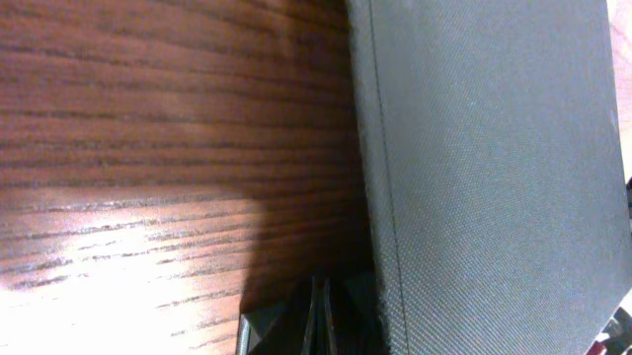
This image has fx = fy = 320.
Find out if pixel (x=307, y=269) is farther than 20cm from the camera
A. Yes
B. No
Answer: B.
What's the spatial distance between pixel (x=508, y=336) and pixel (x=202, y=175)?
A. 10.4cm
B. 20.5cm
C. 40.5cm
D. 5.2cm
Answer: A.
Pixel (x=443, y=81) — depth?
A. 9.4cm
B. 17.9cm
C. 34.3cm
Answer: A.
From pixel (x=498, y=42), how far is pixel (x=324, y=146)?
A. 13.0cm
B. 4.0cm
C. 2.2cm
D. 7.2cm
Answer: D.
Of pixel (x=202, y=175) and pixel (x=324, y=146), which lies nearer to the camera?
A. pixel (x=202, y=175)
B. pixel (x=324, y=146)
Answer: A.
What's the camera's distance to pixel (x=342, y=292)?
A. 8.0cm
B. 3.6cm
C. 38.5cm
D. 17.6cm
Answer: A.
So how far away from us is pixel (x=498, y=42) in this picture?
A. 23.8cm
B. 11.3cm
Answer: B.
Please report the distance between the lens and pixel (x=508, y=336).
A. 16.6cm
B. 9.7cm
Answer: B.
